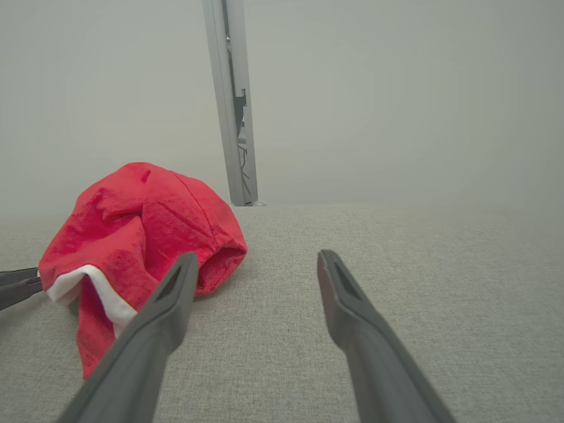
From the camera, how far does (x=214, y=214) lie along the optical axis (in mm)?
243

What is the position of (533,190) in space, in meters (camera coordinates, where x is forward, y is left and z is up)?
(0.718, -0.570, 0.047)

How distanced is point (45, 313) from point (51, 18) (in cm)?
63.5

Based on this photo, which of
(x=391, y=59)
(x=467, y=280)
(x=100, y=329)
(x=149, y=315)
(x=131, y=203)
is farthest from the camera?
(x=391, y=59)

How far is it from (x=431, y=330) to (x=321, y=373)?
93mm

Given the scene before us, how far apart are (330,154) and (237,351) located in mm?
562

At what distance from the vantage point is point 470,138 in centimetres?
67.2

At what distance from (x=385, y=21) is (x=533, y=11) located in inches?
10.15

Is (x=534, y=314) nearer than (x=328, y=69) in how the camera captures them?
Yes

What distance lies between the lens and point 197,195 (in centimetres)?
24.5

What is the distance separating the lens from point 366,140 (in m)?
0.679

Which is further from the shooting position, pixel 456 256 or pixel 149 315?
pixel 456 256

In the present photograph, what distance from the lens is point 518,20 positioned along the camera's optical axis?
575 millimetres

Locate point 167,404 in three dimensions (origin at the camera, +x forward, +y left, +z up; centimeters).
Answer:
(16.6, 7.0, -11.9)

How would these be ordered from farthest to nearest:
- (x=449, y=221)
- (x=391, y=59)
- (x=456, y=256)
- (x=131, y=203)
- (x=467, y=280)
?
(x=391, y=59), (x=449, y=221), (x=456, y=256), (x=467, y=280), (x=131, y=203)

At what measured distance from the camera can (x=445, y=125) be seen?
2.170 feet

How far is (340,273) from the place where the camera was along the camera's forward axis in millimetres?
95

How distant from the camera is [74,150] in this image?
0.681 meters

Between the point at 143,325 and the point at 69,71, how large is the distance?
75.8 cm

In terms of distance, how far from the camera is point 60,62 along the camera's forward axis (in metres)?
0.598

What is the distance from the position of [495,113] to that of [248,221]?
58.4cm

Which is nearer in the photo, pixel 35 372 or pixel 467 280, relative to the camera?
pixel 35 372

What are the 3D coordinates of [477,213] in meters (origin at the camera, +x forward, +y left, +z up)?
(0.407, -0.253, -0.003)
